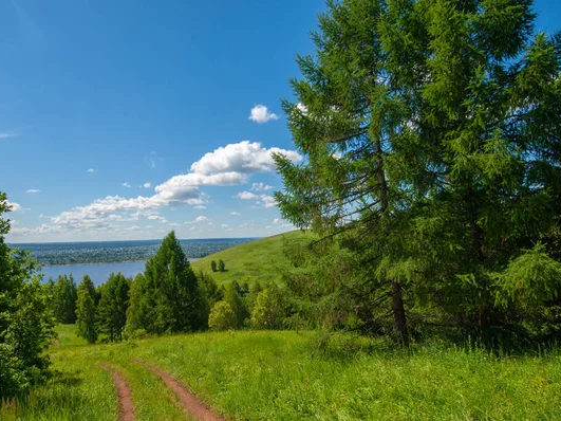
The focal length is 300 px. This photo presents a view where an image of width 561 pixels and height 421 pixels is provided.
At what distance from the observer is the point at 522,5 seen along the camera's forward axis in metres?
6.37

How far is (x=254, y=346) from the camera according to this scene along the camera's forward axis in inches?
489

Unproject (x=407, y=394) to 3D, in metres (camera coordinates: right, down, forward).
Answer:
(2.12, 3.07, 5.03)

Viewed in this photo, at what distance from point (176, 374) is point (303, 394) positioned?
22.6 feet

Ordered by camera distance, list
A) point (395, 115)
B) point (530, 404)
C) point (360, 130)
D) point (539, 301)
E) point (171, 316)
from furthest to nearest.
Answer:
point (171, 316), point (360, 130), point (395, 115), point (539, 301), point (530, 404)

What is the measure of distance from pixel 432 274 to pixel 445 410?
342cm

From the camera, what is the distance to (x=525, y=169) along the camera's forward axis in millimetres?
6522

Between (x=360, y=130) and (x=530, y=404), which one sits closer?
(x=530, y=404)

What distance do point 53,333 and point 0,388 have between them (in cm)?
648

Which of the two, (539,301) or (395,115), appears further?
(395,115)

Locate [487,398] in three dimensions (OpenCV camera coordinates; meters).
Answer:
(3.00, 2.73, 4.40)

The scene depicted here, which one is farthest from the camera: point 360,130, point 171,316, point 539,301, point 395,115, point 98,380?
point 171,316

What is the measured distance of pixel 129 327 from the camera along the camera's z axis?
41.9m

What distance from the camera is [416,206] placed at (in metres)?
7.37

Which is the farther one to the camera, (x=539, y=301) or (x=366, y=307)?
(x=366, y=307)

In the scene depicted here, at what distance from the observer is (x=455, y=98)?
22.3ft

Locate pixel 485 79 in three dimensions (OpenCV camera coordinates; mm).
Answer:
(4398, -2804, 6508)

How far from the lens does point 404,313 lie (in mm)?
8369

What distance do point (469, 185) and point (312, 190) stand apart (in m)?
3.88

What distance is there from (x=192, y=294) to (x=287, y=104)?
97.5 feet

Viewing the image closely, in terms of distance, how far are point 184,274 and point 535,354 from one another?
31.3m

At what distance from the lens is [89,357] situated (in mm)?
18029

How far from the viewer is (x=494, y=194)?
681cm
